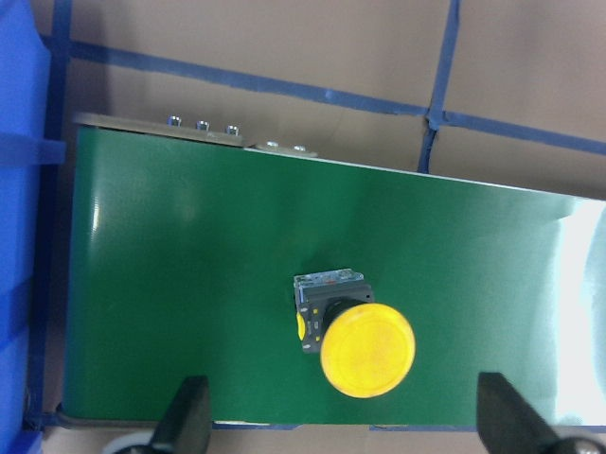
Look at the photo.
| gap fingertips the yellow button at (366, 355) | 4 cm |
